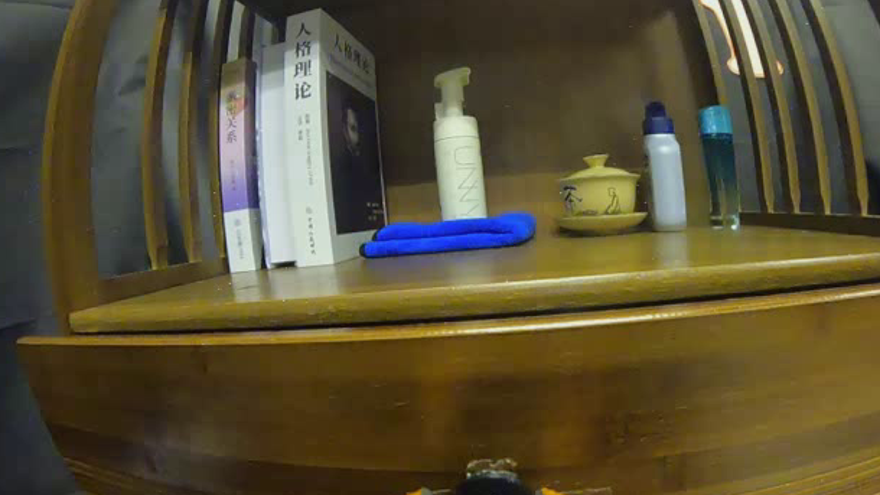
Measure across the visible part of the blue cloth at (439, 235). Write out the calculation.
Actual span ≈ 14.1 cm
Edge pixels: (368, 241), (534, 228)
Span in pixels = √((534 - 368)² + (241 - 228)²) = 167 px
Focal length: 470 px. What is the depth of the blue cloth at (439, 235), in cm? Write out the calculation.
Distance = focal length · actual span / span in pixels = 470 · 14.1 / 167 = 39.7 cm
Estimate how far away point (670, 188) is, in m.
0.39
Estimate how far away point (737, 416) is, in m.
0.14
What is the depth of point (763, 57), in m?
0.32
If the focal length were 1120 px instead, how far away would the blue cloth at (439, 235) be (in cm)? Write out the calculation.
Distance = focal length · actual span / span in pixels = 1120 · 14.1 / 167 = 94.6 cm
